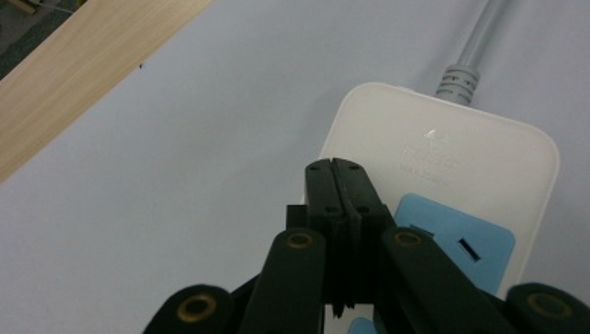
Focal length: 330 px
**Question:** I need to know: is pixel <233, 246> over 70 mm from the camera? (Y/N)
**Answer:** Y.

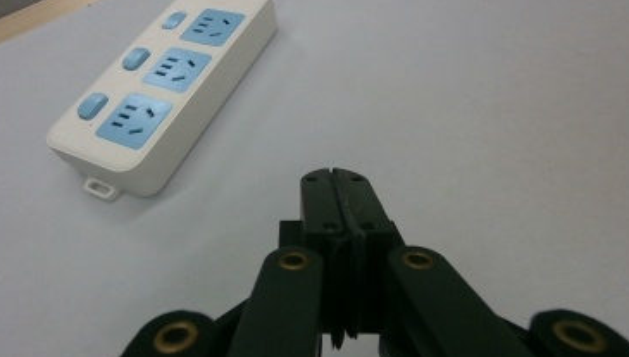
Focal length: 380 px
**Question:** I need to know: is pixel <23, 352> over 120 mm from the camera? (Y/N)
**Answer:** Y.

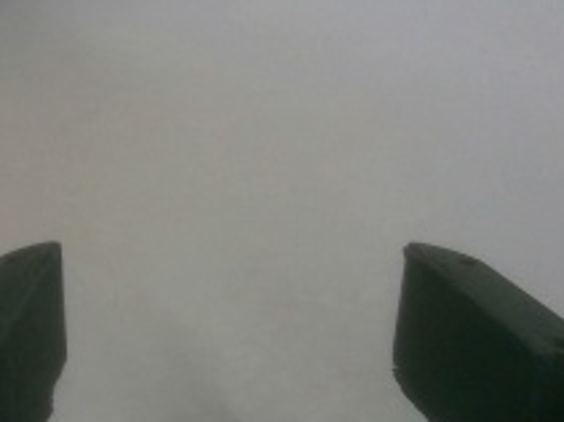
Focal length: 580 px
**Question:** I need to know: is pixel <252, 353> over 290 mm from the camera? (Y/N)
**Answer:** N.

